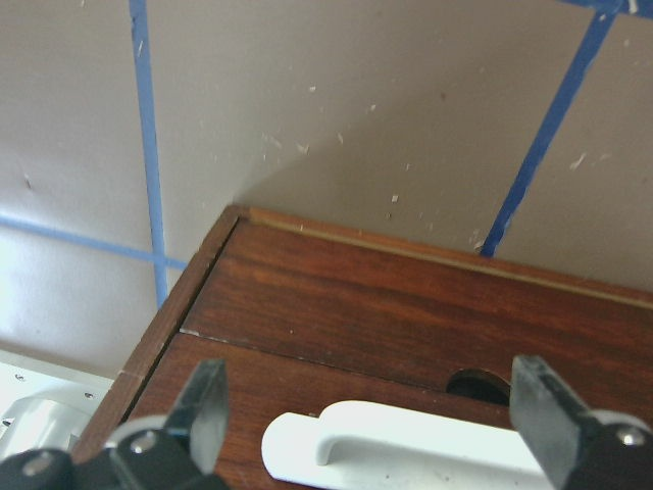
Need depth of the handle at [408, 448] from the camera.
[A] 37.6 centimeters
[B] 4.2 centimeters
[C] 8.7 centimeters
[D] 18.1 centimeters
D
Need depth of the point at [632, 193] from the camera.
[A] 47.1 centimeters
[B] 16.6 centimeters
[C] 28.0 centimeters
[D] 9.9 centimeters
C
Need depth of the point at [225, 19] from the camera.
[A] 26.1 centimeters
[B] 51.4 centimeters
A
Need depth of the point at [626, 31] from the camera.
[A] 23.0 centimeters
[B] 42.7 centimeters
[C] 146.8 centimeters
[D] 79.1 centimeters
A
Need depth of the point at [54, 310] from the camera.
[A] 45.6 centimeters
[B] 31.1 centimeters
A
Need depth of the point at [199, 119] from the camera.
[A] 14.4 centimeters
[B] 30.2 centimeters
B
